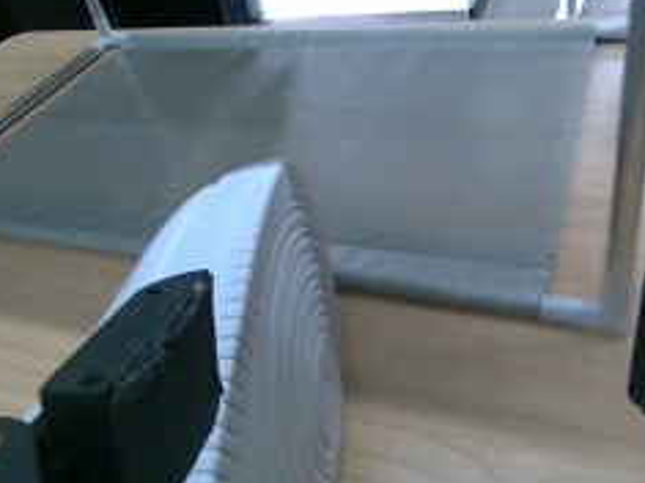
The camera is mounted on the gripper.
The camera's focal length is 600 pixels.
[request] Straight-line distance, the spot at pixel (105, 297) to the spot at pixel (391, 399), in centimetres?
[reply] 17.3 centimetres
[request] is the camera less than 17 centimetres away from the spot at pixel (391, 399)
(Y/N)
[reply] N
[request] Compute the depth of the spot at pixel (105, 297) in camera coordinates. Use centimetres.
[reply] 33.0 centimetres
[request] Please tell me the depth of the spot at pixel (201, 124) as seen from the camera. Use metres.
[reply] 0.441 metres
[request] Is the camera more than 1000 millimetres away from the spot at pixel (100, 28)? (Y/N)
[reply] N
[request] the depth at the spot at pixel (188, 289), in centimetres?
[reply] 9.1 centimetres
